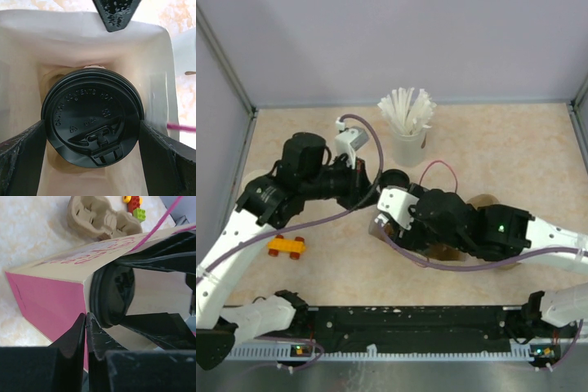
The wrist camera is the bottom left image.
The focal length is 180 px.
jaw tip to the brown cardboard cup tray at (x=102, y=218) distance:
0.350 meters
